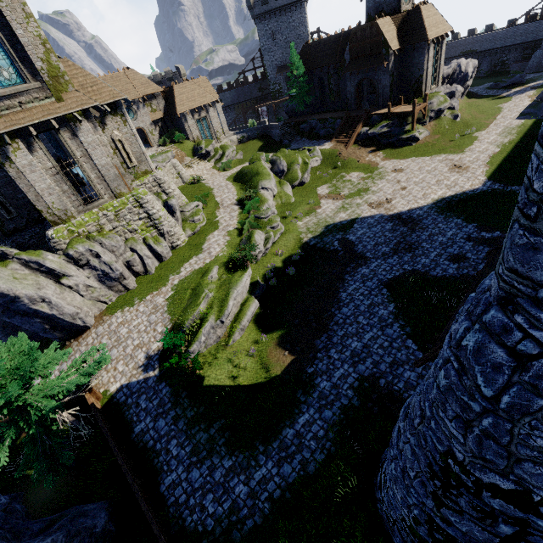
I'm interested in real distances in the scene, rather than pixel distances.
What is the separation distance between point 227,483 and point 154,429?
432 centimetres

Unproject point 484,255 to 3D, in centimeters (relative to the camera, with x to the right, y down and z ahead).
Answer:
(1357, -100, 1727)

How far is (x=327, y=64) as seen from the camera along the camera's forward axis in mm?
40219

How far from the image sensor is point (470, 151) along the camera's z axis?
94.1ft

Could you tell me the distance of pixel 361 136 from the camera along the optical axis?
3472 centimetres

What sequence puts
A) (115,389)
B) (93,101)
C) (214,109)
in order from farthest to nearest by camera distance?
(214,109) → (93,101) → (115,389)

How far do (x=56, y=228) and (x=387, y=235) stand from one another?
23.5 meters

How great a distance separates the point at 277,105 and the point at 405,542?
67199 millimetres

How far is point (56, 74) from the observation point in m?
16.2

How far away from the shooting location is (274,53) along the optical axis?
55.5 metres

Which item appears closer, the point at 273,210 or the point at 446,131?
the point at 273,210

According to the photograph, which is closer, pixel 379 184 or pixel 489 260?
pixel 489 260

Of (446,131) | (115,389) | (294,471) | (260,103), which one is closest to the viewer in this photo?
(294,471)

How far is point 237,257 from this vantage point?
63.0ft

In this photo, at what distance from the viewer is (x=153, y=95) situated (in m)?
37.6

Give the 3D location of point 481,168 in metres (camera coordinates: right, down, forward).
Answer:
(19.63, -9.63, 25.38)

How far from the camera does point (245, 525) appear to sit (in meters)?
9.98

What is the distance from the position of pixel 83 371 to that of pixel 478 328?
47.5 ft

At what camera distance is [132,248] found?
20.4 metres

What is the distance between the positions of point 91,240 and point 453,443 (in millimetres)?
21881

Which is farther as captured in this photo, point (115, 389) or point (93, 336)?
point (93, 336)

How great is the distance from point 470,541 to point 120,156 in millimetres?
27504

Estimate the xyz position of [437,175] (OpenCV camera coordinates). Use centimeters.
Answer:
(1608, -933, 2631)
